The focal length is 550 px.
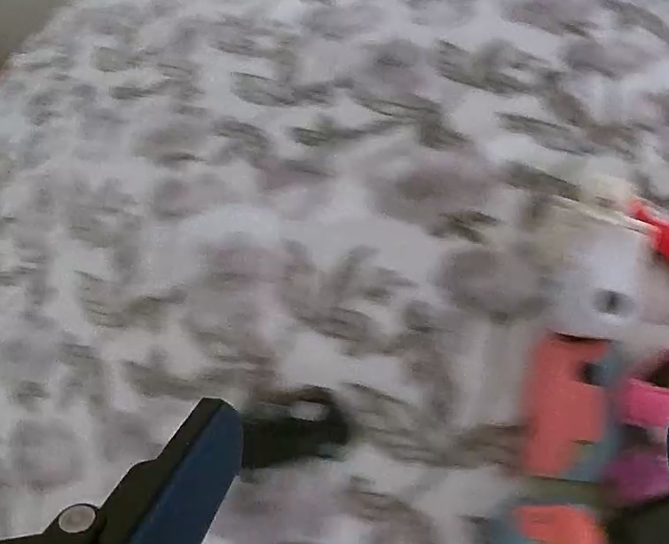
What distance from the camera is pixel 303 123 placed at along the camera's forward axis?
369mm

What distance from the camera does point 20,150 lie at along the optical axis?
18.27 inches

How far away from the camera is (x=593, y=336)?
0.751ft

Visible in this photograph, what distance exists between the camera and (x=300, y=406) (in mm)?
245

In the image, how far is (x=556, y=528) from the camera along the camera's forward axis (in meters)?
0.185

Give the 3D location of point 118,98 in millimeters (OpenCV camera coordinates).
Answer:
(-202, -151, 450)

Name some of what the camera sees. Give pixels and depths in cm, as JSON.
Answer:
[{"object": "flowered tablecloth", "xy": [241, 193], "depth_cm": 35.2}]

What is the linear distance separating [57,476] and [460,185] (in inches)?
12.13

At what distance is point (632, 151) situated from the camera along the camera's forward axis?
0.288 m

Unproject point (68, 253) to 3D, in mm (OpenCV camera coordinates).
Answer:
(-202, -12, 376)

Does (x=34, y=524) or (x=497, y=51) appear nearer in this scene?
(x=34, y=524)

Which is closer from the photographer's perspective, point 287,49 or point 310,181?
point 310,181

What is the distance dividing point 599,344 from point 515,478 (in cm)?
7.4

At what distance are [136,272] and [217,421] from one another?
0.263 meters

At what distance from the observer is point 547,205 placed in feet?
0.948

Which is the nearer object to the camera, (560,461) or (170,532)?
(170,532)

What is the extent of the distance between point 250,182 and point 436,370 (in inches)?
6.91

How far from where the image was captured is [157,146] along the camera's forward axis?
1.312ft
